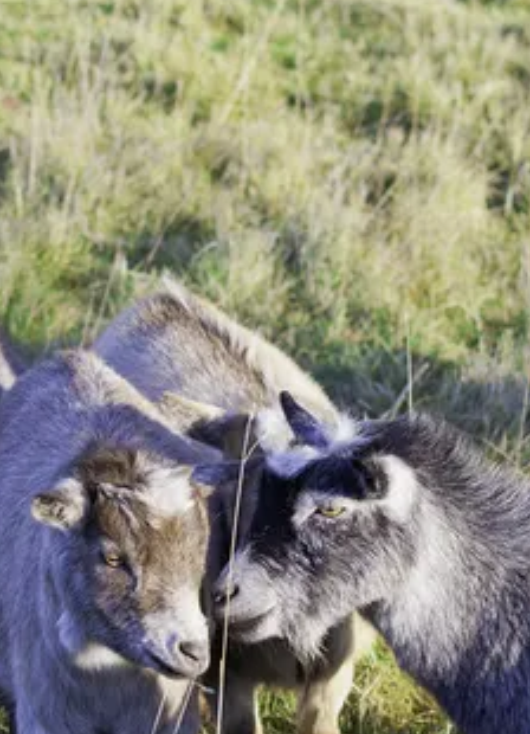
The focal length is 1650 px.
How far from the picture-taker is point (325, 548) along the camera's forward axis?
4.20 meters

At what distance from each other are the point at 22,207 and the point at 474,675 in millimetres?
4109

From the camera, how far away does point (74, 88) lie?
29.1 ft

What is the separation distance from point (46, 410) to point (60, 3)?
18.1 ft

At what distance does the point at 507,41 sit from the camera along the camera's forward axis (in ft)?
33.4

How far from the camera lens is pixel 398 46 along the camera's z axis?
10011 millimetres

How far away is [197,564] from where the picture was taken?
4.21 metres

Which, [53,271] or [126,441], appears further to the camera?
[53,271]

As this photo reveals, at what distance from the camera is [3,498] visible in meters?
4.84

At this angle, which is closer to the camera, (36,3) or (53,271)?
(53,271)

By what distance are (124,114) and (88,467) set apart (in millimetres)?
4647

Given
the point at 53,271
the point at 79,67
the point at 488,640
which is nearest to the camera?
the point at 488,640

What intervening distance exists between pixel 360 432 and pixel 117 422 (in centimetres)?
76

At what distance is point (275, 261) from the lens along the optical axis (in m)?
7.76

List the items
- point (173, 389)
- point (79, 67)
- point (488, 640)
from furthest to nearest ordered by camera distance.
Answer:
point (79, 67), point (173, 389), point (488, 640)

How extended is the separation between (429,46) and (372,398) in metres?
3.64

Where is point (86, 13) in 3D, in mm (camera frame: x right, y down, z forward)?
(-1059, -2098, 9742)

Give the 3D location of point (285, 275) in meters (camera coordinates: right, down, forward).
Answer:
(0.09, -0.43, 7.82)

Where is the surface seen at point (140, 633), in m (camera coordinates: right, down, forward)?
(-0.30, 0.65, 4.05)

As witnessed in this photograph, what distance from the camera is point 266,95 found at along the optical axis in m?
9.19

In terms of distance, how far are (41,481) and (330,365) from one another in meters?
2.72

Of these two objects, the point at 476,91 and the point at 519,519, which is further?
the point at 476,91

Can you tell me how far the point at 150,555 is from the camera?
4.11 metres
